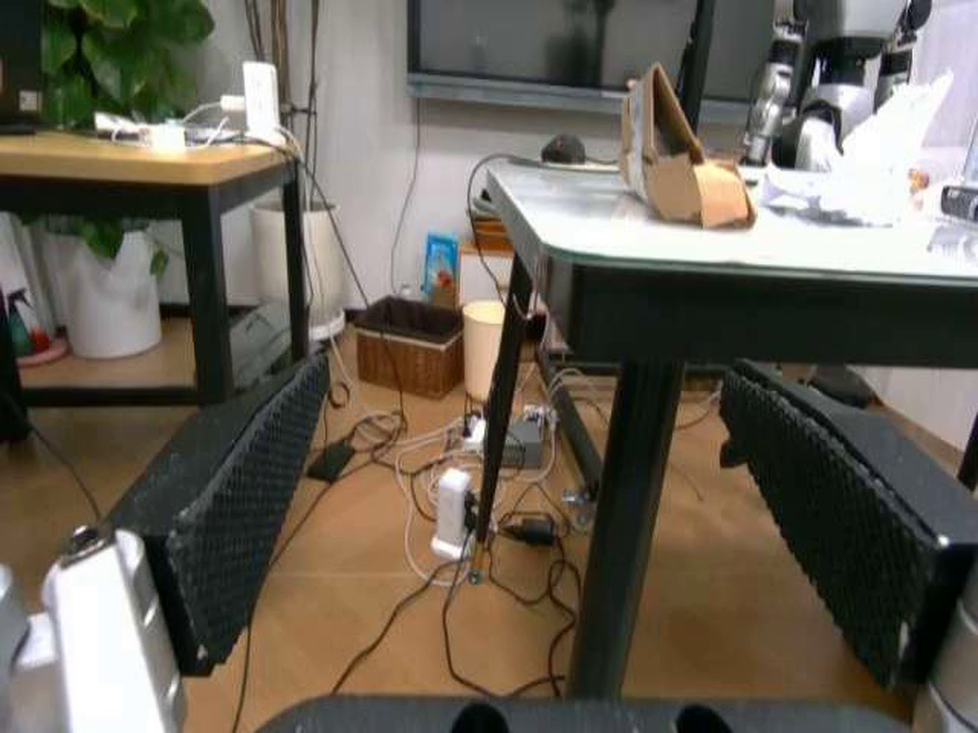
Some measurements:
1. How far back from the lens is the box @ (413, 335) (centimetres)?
It's 198 centimetres away.
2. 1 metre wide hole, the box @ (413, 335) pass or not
yes
